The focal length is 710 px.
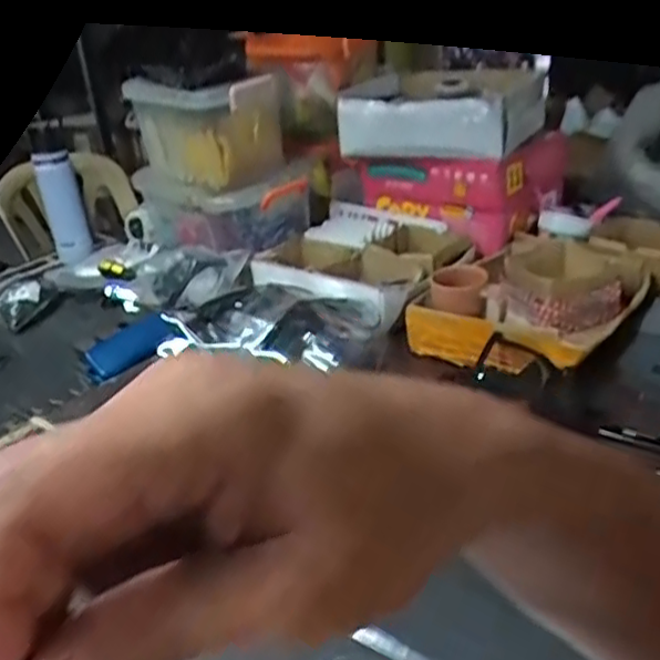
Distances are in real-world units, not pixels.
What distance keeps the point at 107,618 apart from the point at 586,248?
1117 mm

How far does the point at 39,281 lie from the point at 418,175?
75.9cm

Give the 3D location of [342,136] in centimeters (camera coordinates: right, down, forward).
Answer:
(2.5, -38.3, 139.6)

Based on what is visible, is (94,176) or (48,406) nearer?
(48,406)

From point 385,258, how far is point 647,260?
0.414 m

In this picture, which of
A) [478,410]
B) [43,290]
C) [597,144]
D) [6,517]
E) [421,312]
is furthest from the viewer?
[597,144]

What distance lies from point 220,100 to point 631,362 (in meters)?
0.781

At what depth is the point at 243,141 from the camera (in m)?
1.373

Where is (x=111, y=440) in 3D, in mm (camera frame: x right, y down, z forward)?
(-45, 23, 145)

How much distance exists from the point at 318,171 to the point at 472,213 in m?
0.386

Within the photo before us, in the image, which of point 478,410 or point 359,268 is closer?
point 478,410

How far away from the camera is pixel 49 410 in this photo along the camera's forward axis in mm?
1066

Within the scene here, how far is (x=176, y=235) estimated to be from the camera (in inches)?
58.80

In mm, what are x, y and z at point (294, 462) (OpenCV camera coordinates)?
(-8, 29, 154)

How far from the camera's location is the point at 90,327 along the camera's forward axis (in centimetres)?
124.8

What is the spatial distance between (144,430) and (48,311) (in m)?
1.275

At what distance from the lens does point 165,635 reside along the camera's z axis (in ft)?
0.509

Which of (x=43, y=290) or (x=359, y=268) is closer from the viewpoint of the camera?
(x=359, y=268)

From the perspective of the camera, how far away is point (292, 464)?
155mm

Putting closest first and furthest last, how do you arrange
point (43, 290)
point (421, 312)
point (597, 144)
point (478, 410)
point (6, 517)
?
point (6, 517), point (478, 410), point (421, 312), point (43, 290), point (597, 144)

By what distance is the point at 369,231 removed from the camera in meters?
1.391

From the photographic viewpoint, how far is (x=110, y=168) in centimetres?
213.4

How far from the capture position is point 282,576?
15.5 centimetres
